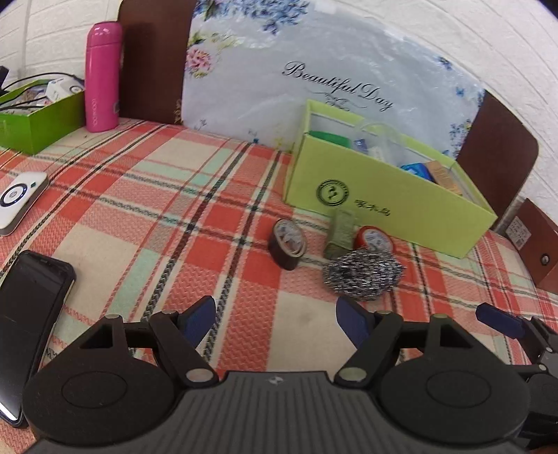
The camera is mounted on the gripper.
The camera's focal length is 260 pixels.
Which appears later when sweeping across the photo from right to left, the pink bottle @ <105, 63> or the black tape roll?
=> the pink bottle
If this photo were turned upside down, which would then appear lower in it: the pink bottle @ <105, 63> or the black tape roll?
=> the pink bottle
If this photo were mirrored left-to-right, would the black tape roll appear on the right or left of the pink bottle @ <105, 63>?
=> left
